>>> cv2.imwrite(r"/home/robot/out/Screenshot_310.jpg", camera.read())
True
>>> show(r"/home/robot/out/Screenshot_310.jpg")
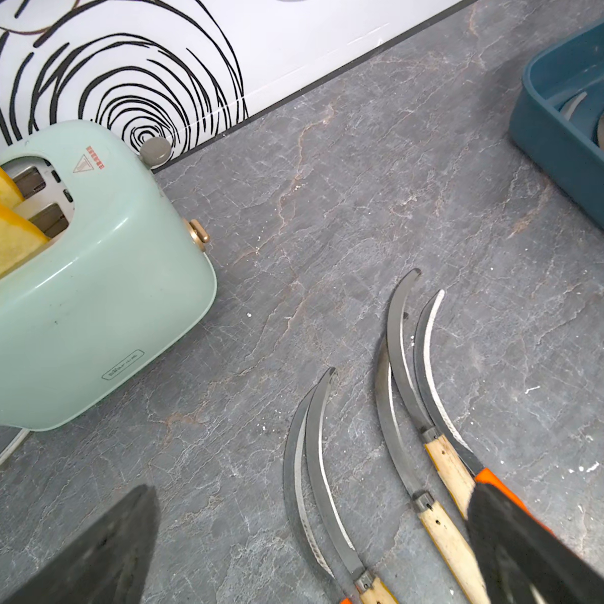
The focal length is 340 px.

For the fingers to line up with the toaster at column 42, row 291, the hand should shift 171 millimetres to the left.
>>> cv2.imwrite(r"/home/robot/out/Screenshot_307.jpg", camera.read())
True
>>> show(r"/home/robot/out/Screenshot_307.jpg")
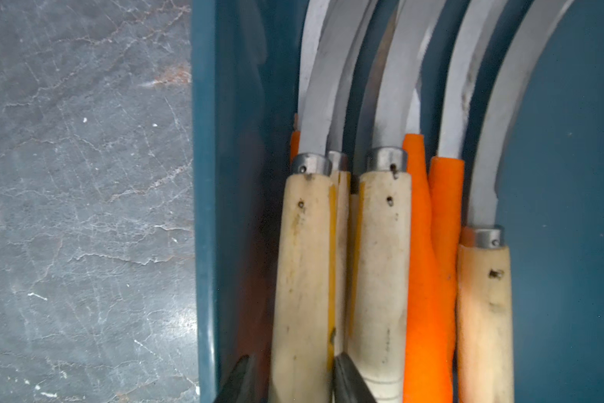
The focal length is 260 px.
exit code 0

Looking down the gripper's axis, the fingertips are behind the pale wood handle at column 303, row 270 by 10 millimetres.
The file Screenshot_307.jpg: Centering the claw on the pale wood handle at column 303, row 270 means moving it 2 millimetres to the right and 34 millimetres up.
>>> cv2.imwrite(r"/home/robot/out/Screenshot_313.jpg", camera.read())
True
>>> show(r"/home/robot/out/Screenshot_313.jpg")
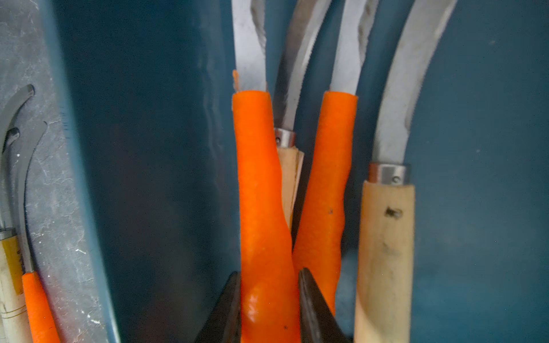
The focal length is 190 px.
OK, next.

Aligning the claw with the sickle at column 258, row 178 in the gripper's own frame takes 5 millimetres to the left and 51 millimetres up.
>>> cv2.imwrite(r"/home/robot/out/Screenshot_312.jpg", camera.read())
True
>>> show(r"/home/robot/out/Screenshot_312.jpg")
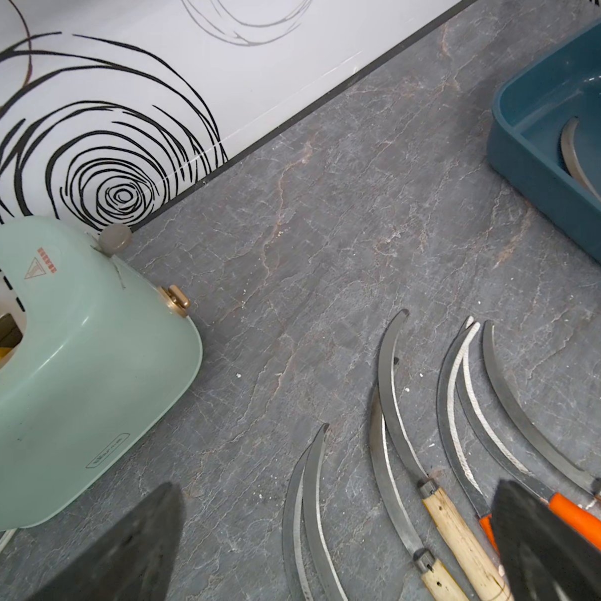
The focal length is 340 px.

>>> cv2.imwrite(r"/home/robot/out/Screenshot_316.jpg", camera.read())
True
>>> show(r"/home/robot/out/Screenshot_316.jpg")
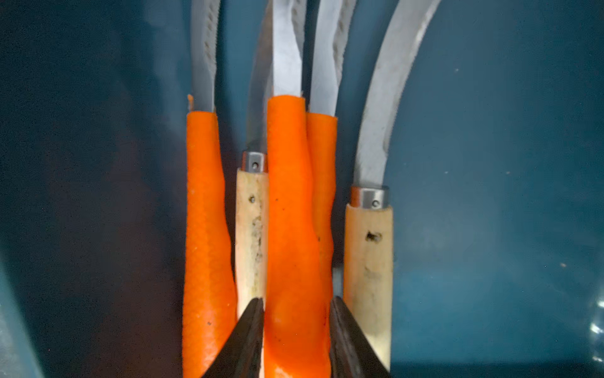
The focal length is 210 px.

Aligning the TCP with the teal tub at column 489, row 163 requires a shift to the right.
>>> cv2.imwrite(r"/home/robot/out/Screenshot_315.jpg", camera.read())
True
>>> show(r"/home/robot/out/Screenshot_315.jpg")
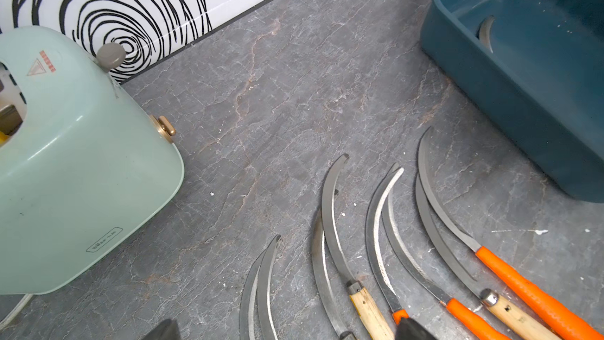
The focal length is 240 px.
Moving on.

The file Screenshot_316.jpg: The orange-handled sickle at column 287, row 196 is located 49 millimetres from the end effector's fingertips.
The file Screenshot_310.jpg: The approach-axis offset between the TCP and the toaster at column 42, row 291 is 132 millimetres.
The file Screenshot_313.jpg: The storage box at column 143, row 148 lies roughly 82 millimetres from the fingertips.
